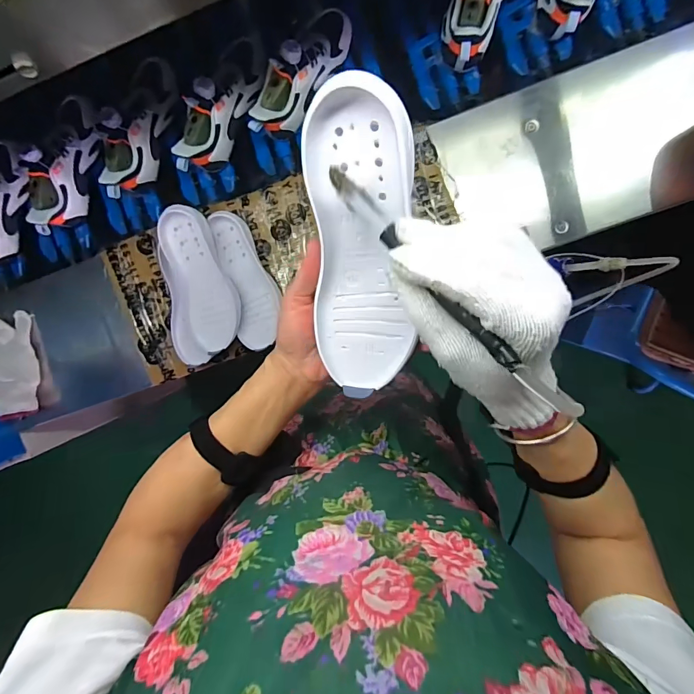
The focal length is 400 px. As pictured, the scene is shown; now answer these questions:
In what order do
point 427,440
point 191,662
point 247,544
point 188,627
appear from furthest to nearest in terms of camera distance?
point 427,440
point 247,544
point 188,627
point 191,662

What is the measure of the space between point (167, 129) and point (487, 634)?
75.8 centimetres

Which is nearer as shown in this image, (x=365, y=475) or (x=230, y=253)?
(x=365, y=475)

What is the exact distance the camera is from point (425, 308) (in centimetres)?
24.3

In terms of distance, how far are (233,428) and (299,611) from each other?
0.645 ft

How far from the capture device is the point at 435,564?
0.220 meters

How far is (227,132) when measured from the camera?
615 millimetres

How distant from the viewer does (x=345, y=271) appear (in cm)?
31.5

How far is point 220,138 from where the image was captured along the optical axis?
609 millimetres

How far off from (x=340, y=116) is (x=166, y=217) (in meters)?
0.404

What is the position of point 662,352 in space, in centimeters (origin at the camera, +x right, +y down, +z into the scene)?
(65.8, 1.1, 83.8)

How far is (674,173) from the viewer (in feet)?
2.192

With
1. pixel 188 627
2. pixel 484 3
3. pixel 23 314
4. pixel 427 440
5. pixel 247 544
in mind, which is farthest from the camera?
pixel 23 314

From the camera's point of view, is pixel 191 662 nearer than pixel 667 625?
Yes

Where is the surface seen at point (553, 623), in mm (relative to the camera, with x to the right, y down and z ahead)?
(109, 146, 212)

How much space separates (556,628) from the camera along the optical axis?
0.689 ft

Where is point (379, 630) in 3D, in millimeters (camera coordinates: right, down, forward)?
(15, 131, 185)

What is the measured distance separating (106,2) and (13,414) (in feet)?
2.091

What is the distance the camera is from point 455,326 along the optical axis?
24.2 cm

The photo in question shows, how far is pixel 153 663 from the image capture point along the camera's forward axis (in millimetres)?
204

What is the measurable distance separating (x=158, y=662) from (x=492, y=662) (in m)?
0.163

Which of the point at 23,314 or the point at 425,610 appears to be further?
the point at 23,314

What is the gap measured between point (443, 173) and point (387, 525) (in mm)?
530
